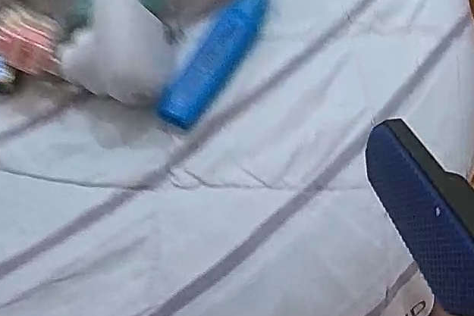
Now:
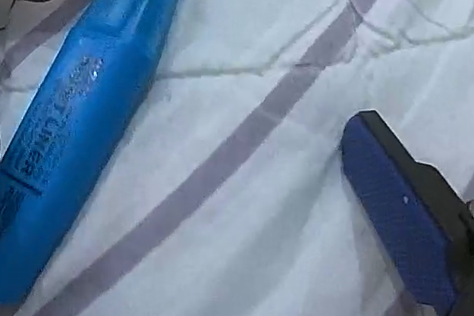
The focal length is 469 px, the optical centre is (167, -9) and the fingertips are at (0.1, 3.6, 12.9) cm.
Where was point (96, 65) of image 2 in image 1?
[237, 27]
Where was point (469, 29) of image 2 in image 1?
[407, 29]
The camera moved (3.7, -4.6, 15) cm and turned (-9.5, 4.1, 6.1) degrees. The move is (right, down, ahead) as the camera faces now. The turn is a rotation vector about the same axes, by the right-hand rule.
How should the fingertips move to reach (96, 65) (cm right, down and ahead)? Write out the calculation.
Match in image 1: (237, 27)
Lens distortion: small
Corrected for the turn = (237, 27) rotated by (9.5, -4.1, -6.1) degrees = (202, -57)
Shift in y = -57 − 65 = -122 px
Pixels from centre = -57 − (-9) = -48 px
Depth = (focal length × move down − pixels from centre × move ahead) / shift = (469 × (-4.6) − (-48) × 15) / (-122) = (-2157.4 − (-720)) / (-122) = -1437.4 / (-122) = 11.8 cm
Right of the camera = (x − centre x) × depth / focal length = (96 − 167) × 11.8 / 469 = -1.8 cm
Down from the camera = (y − centre y) × depth / focal length = (65 − (-9)) × 11.8 / 469 = 1.9 cm
Offset = (right, down, depth) − fingertips = (-1.8, 1.9, 11.8) − (0.1, 3.6, 12.9) = (-1.9, -1.7, -1.1) cm
Between the fingers? no
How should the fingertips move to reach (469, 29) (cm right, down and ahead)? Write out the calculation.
Match in image 1: (407, 29)
Lens distortion: large, but it has little effect on this depth
Corrected for the turn = (407, 29) rotated by (9.5, -4.1, -6.1) degrees = (366, -72)
Shift in x = 366 − 469 = -103 px
Pixels from centre = 366 − 167 = 199 px
Depth = (focal length × move right − pixels from centre × move ahead) / shift = (469 × 3.7 − 199 × 15) / (-103) = (1735.3 − 2985) / (-103) = -1249.7 / (-103) = 12.1 cm
Right of the camera ≈ 9.2 cm
Down from the camera ≈ 1.2 cm
Offset = (right, down, depth) − fingertips = (9.2, 1.2, 12.1) − (0.1, 3.6, 12.9) = (9.1, -2.4, -0.8) cm
Between the fingers? no
